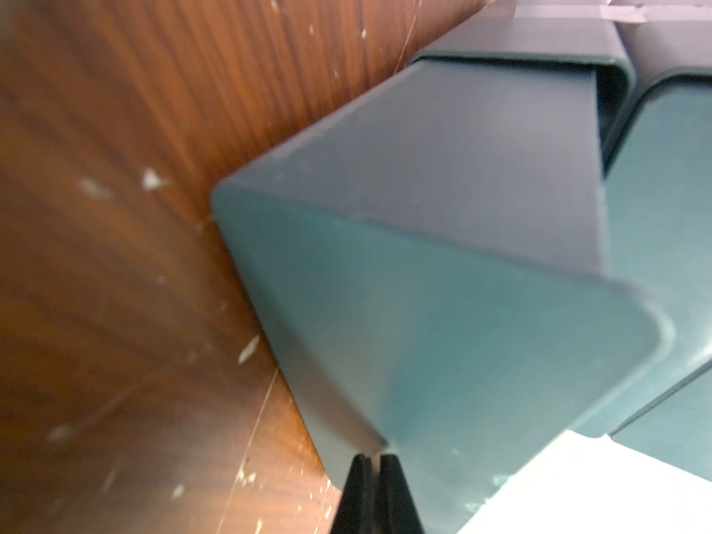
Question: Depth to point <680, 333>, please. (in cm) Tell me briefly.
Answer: Around 11.9 centimeters.

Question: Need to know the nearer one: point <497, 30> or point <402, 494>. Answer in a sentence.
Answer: It's point <402, 494>.

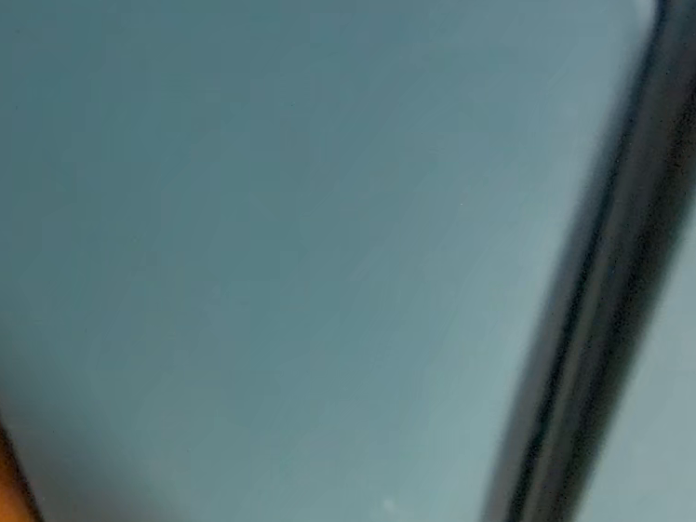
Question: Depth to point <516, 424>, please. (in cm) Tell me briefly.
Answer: Around 7.0 centimeters.

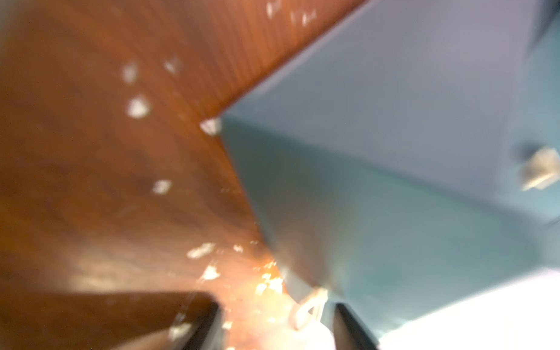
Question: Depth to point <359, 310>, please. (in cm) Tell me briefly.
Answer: Around 8.7 centimeters.

